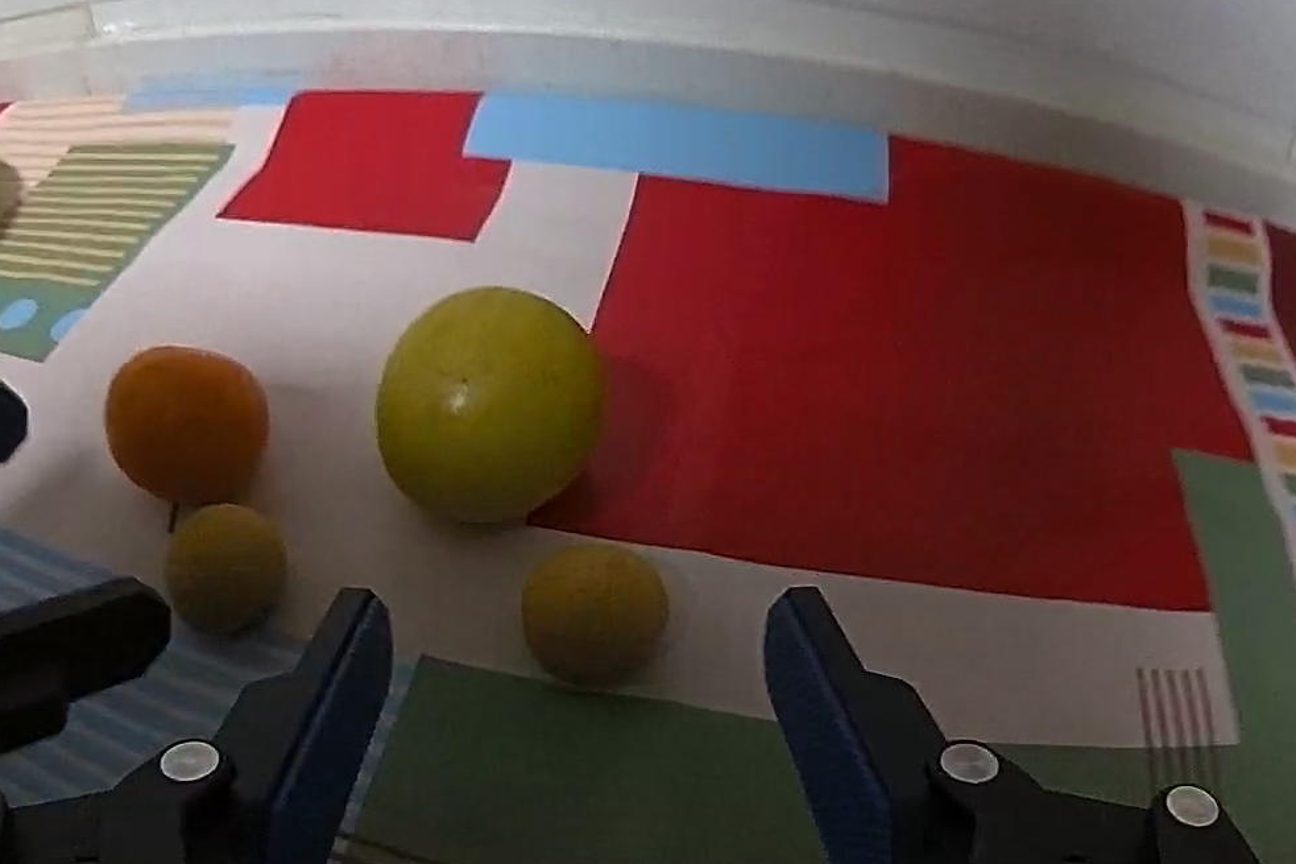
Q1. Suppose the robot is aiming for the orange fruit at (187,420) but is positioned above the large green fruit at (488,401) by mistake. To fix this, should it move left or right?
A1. left

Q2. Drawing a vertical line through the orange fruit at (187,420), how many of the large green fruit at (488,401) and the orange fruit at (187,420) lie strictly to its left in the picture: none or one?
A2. none

